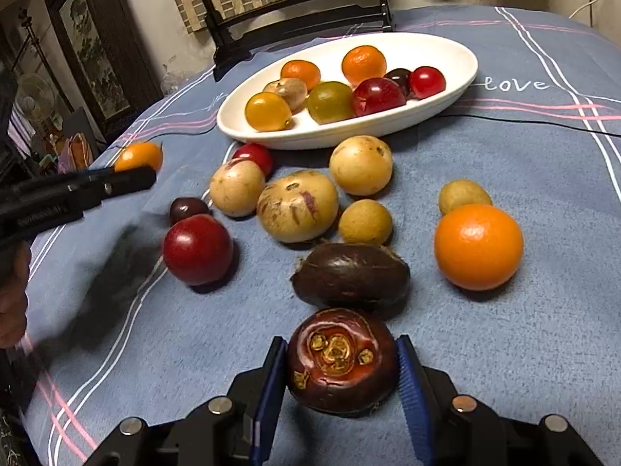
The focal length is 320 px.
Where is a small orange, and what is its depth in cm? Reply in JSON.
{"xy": [140, 153], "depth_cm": 17.7}
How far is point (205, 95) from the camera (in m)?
0.454
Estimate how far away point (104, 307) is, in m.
0.191
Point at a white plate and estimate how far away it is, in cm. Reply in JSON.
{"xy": [406, 50], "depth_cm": 30.3}
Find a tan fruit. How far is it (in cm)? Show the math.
Pixel: (366, 222)
Edge pixels: (339, 219), (392, 223)
Apparent size = √((392 - 339)² + (223 - 219)²) = 53 px
True size ≈ 2.6 cm
Depth = focal length · true size / apparent size = 320 · 2.6 / 53 = 15.7 cm
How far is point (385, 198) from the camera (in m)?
0.184
